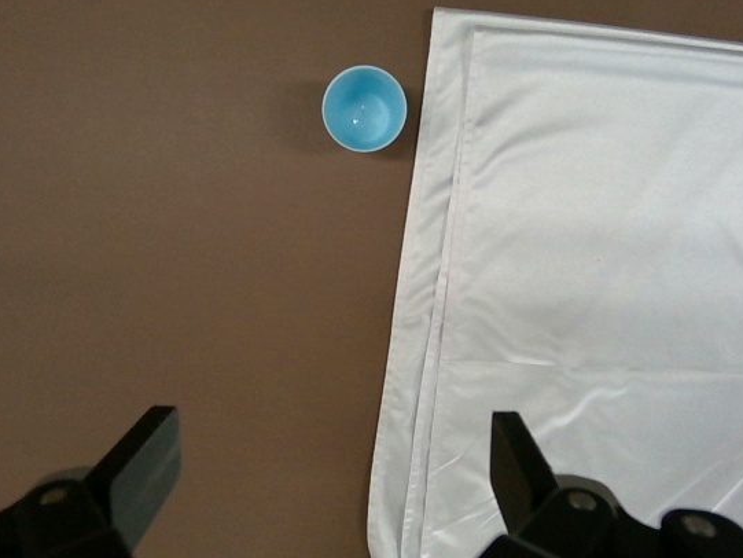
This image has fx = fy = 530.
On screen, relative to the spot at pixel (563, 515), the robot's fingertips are higher.
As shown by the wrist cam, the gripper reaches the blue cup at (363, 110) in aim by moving up.
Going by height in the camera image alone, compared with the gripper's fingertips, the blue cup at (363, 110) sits higher.
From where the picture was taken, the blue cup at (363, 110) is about 22 inches away.
